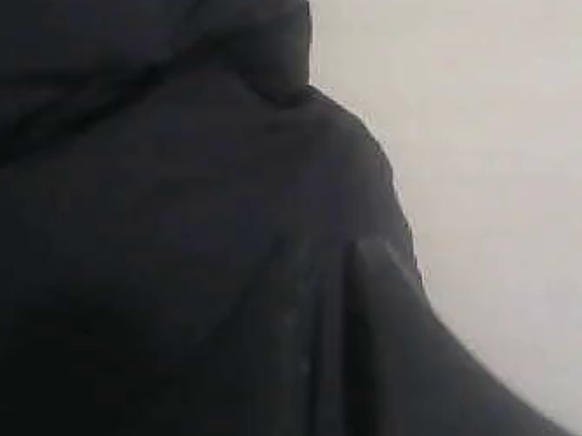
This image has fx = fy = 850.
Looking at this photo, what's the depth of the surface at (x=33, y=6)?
Maybe 14.2 cm.

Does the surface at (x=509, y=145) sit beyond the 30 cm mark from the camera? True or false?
True

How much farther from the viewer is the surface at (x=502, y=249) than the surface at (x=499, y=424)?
33.8 cm.

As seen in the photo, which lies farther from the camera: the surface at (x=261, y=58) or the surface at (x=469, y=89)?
That would be the surface at (x=469, y=89).

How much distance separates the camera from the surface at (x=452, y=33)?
Roughly 57.4 cm from the viewpoint.

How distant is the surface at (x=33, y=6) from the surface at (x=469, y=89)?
Just about 41.0 cm.

